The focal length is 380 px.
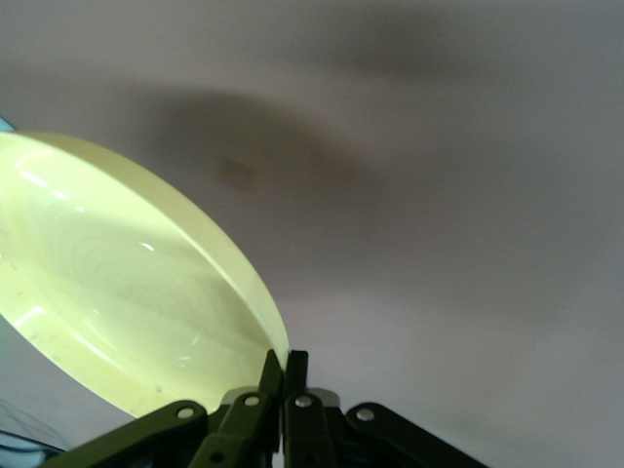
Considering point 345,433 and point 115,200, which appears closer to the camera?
point 345,433

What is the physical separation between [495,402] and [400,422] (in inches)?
13.10

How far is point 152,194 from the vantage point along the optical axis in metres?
0.119

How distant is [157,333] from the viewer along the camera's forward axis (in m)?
0.195

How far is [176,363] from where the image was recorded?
0.203 metres

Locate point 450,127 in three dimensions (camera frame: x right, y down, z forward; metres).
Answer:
(0.088, -0.070, 0.242)

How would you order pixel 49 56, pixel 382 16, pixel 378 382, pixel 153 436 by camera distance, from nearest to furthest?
pixel 153 436, pixel 382 16, pixel 49 56, pixel 378 382

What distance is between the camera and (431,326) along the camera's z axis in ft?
1.114

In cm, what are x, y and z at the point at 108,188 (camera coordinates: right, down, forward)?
(-7.8, -1.8, 14.3)

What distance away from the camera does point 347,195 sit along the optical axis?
287 millimetres

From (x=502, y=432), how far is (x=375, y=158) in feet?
1.101

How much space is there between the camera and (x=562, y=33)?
202mm

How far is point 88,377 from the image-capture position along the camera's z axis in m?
0.204

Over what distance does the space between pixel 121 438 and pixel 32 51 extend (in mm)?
310

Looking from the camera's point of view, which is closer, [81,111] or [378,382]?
[81,111]

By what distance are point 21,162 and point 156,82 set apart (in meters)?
0.152

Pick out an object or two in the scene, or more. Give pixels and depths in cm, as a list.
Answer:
- plate [128, 293]: 18.3 cm

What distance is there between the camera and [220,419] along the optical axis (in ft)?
0.379
